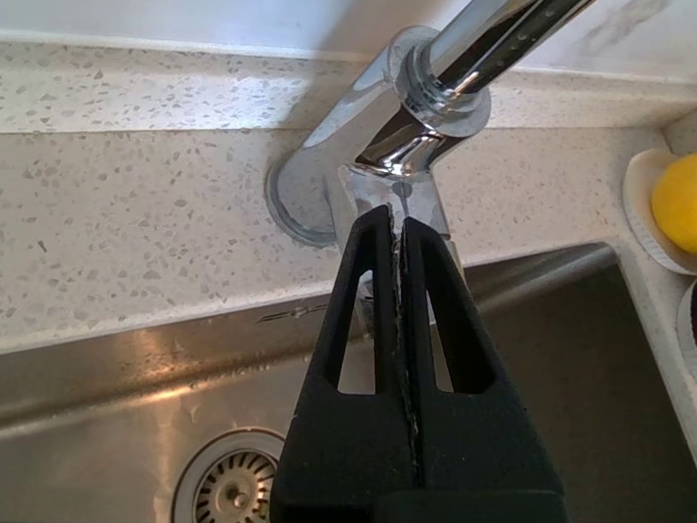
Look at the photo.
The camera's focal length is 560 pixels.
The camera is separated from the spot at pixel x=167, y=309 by 242 mm.
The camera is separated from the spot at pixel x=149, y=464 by 417 mm.
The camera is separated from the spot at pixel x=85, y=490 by 391 mm.
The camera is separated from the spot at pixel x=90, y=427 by 404 mm.
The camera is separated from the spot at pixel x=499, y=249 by 354 mm.
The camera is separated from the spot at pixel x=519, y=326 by 508 mm.
